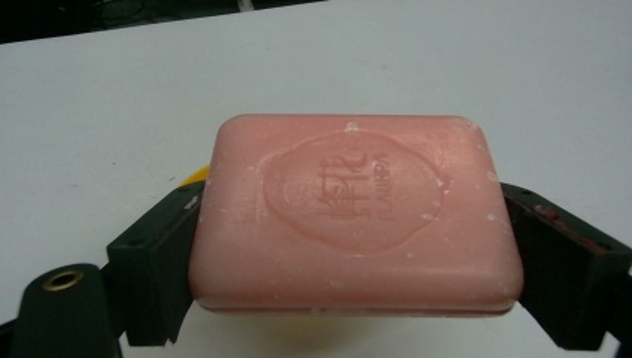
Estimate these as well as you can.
The span of the soap bar from edge to edge is 46 millimeters.
The estimate for the length of the soap bar is 68 millimeters.
The scene depth at the soap bar is 67 millimeters.
